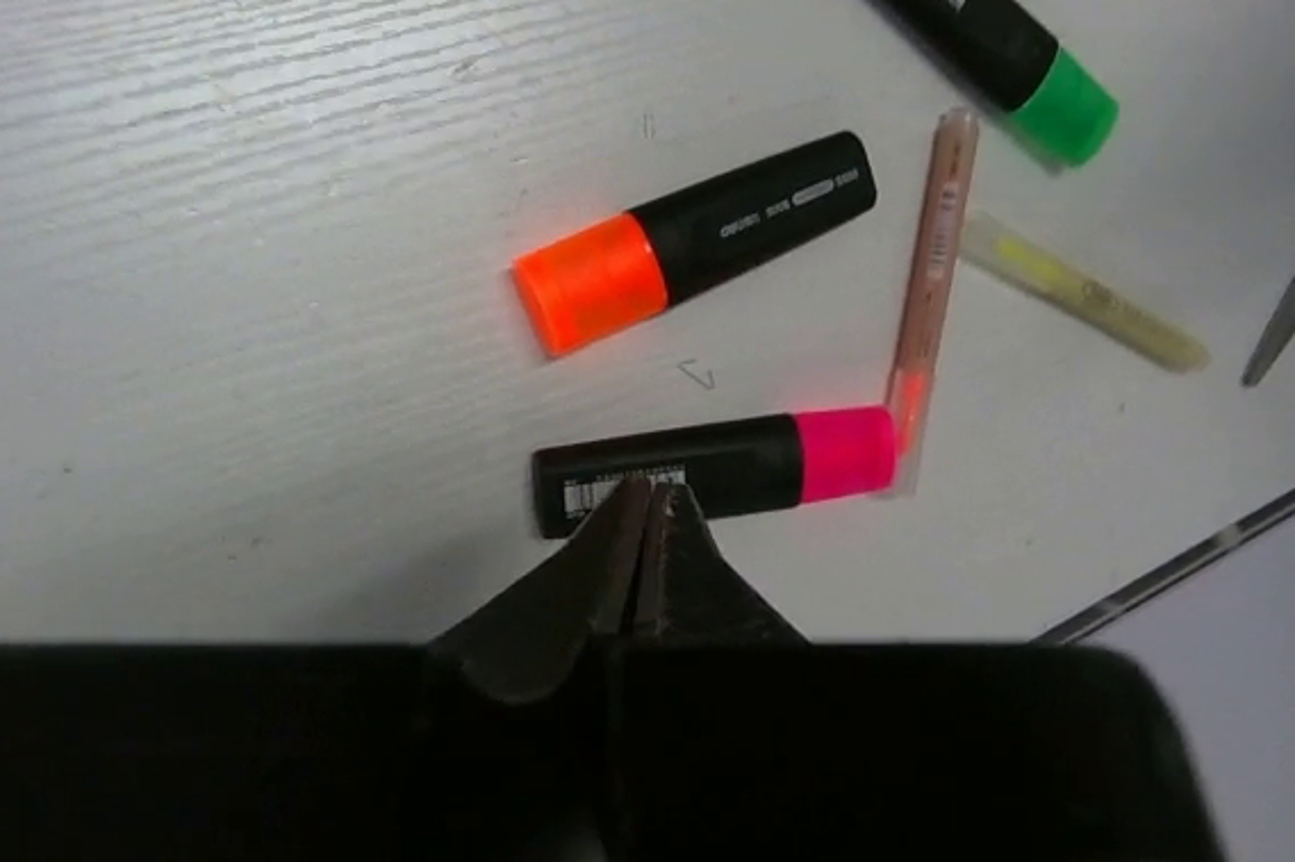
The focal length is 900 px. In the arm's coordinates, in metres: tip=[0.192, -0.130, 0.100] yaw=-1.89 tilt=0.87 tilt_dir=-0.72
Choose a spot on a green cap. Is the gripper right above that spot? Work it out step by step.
Green cap: at (1068, 119)
Going straight down, the gripper lands at: (516, 431)
Error right in the picture ≈ 0.168 m
Error up in the picture ≈ 0.090 m
Picture right, in the arm's axes = (cos(yaw), sin(yaw)) = (cos(-1.89), sin(-1.89)) = (-0.314, -0.949)
Picture up, in the arm's axes = (-sin(yaw), cos(yaw)) = (0.949, -0.314)
Move = error right * picture right + error up * picture up = 0.168 * (-0.314, -0.949) + 0.090 * (0.949, -0.314) = (0.033, -0.188) m
New position = tip + move = (0.192, -0.130) + (0.033, -0.188) = (0.225, -0.318) m
Distance to move = sqrt(0.033^2 + (-0.188)^2) = 0.191 m
Lined up (within 0.02 m)? 0.191 >= 0.02, so no
